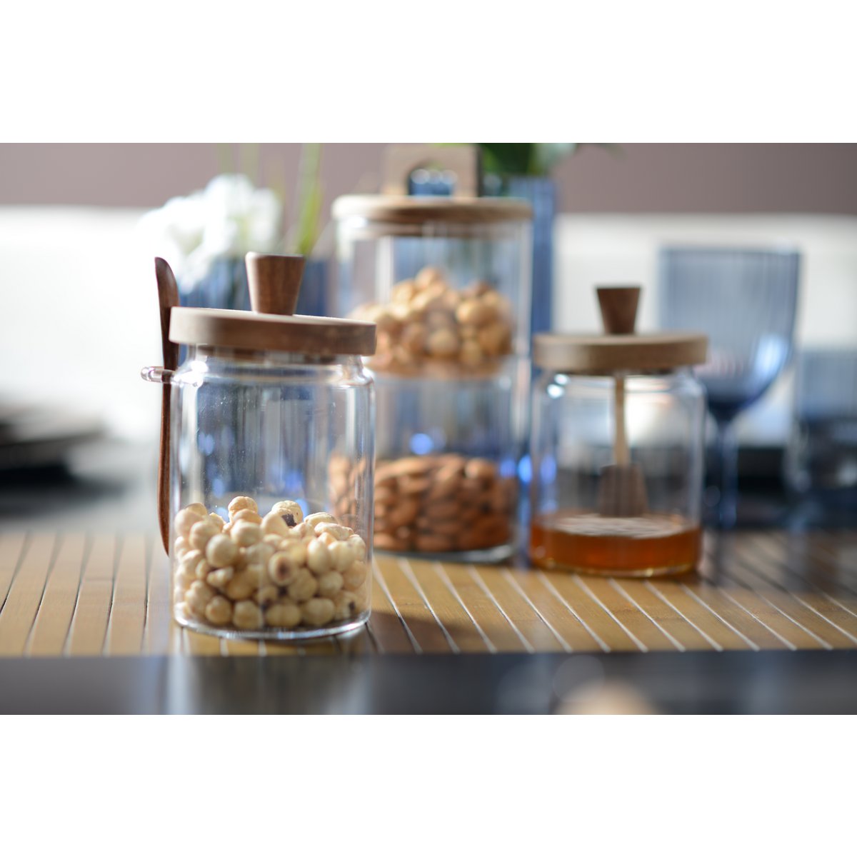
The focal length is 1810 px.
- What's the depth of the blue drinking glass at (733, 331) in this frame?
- approximately 41.7 inches
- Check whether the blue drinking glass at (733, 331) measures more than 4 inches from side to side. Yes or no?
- no
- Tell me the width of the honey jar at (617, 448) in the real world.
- approximately 3.5 inches
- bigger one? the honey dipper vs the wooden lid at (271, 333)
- the honey dipper
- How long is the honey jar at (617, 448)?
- approximately 5.9 inches
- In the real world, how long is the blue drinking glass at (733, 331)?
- approximately 6.4 inches
